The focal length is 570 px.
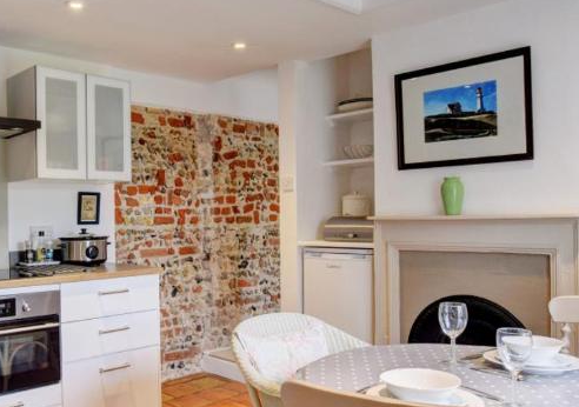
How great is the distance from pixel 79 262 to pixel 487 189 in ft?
7.68

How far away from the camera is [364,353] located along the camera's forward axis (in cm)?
199

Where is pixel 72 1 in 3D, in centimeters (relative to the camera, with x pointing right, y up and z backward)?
(-105, 97, -264)

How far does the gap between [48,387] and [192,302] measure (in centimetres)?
176

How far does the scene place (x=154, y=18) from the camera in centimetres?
295

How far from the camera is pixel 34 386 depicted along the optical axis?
8.50 feet

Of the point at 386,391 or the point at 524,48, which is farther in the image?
the point at 524,48

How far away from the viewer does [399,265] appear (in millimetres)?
3555

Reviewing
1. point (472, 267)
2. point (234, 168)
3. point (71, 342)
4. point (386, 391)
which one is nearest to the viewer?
point (386, 391)

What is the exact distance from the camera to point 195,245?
4412 millimetres

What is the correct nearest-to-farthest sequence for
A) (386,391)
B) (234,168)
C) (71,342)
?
(386,391), (71,342), (234,168)

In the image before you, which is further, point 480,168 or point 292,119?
point 292,119

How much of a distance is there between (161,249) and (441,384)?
287cm

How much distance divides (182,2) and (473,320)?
2286 millimetres

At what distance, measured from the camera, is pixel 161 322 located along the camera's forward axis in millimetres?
4125

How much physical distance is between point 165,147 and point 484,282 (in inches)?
90.5

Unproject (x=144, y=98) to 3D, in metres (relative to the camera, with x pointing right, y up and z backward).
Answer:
(-1.06, 0.76, -4.04)

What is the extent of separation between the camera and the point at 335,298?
3787mm

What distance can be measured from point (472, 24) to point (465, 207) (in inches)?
39.1

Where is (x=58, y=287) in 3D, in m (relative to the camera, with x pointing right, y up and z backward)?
(-1.18, -0.43, -2.72)

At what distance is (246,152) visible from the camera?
4.88 m

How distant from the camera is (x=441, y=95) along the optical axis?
11.2 feet

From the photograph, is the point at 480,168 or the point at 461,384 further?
the point at 480,168
